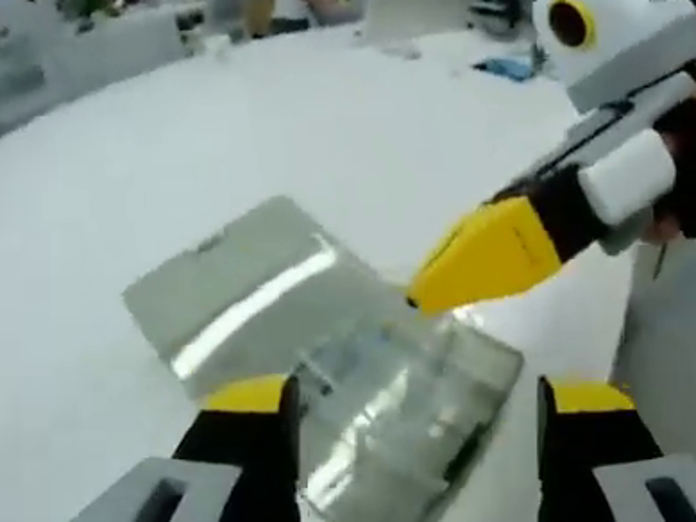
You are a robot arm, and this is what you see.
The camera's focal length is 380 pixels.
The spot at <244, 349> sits 25 cm from the camera.
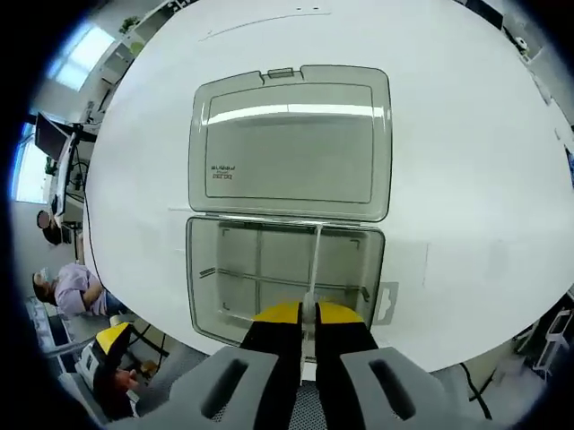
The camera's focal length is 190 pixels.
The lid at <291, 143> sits 14 cm from the camera.
